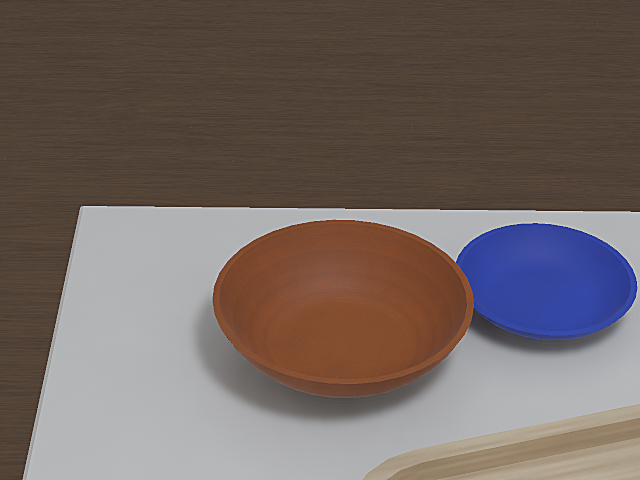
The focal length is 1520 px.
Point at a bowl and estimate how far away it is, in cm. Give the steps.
Pixel: (343, 306)
Opposite edges: (214, 309), (473, 309)
Span in pixels = 473 - 214 = 259 px
True span ~ 11.1 cm
Depth = focal length * true span / span in pixels = 1520 * 11.1 / 259 = 65.1 cm
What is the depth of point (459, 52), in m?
2.153
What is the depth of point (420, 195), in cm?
186.8
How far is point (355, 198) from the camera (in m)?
1.860
